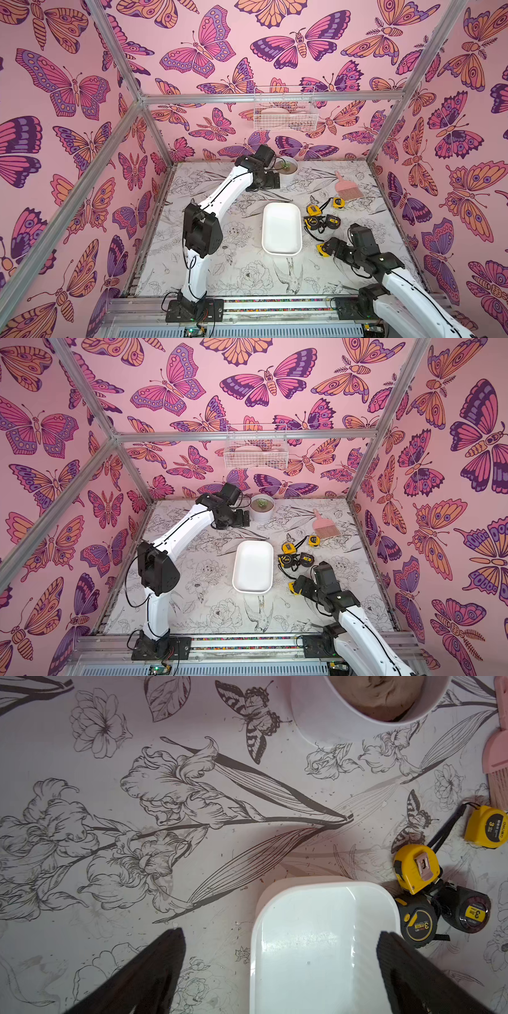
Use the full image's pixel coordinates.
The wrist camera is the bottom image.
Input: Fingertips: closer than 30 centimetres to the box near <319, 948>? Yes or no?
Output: Yes.
